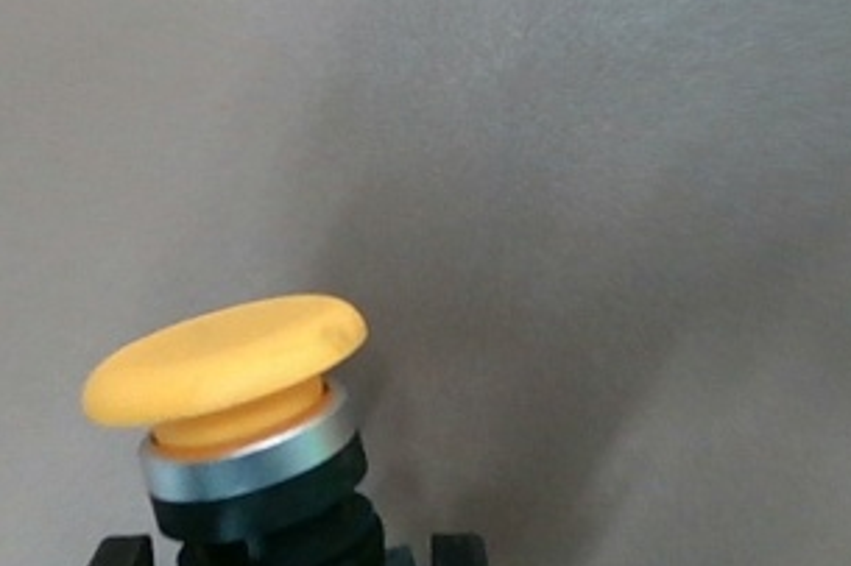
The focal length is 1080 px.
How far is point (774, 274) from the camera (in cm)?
17.4
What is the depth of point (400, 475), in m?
0.190
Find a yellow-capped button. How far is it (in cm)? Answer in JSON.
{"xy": [227, 380], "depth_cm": 13.5}
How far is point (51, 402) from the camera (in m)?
0.204
